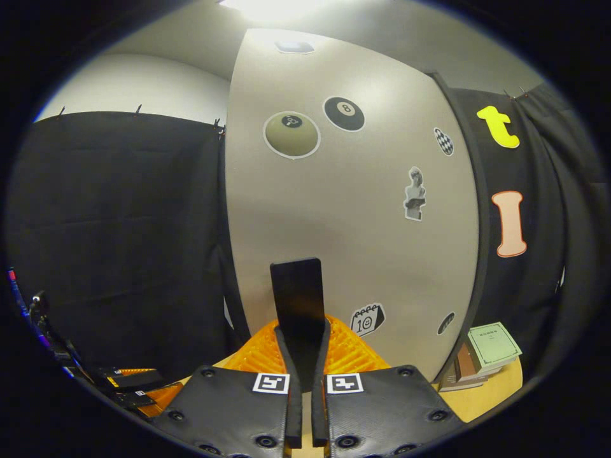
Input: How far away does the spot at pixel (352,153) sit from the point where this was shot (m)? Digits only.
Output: 0.165
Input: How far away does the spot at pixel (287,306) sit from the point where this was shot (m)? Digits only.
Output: 0.108
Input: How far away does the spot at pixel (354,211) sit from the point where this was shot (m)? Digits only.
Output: 0.163
